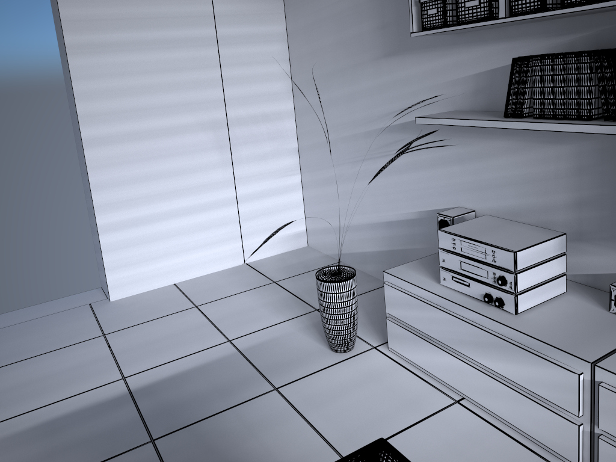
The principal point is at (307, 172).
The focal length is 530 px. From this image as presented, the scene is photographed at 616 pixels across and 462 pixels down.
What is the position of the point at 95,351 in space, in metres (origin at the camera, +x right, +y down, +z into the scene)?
(-1.25, 1.06, 3.13)

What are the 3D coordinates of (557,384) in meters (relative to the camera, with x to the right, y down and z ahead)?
(0.89, 0.76, 1.90)

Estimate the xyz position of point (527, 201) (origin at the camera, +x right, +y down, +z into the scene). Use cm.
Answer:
(106, 14, 257)

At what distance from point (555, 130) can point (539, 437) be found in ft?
3.85

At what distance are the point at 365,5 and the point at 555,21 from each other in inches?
53.7

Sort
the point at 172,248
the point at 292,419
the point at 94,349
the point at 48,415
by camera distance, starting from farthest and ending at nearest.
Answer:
1. the point at 172,248
2. the point at 94,349
3. the point at 48,415
4. the point at 292,419

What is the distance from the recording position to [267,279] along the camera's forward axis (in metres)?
3.98

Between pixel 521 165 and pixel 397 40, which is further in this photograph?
pixel 397 40

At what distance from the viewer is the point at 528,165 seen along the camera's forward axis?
2528mm

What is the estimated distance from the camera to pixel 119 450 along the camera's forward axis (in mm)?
2260

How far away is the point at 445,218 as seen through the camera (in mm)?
2826

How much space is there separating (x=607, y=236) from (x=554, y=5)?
99 cm

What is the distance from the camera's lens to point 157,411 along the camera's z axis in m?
2.50

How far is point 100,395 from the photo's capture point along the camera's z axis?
268 centimetres

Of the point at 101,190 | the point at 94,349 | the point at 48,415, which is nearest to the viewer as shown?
the point at 48,415

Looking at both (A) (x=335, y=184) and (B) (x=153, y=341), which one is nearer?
(B) (x=153, y=341)

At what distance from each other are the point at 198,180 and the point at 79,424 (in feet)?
6.45

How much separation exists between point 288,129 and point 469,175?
1.90 meters

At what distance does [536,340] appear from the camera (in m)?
1.97

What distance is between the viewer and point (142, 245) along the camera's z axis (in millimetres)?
3915

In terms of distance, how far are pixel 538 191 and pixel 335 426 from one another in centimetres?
141

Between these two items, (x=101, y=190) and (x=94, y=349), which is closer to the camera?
(x=94, y=349)

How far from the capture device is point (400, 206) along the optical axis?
343 cm
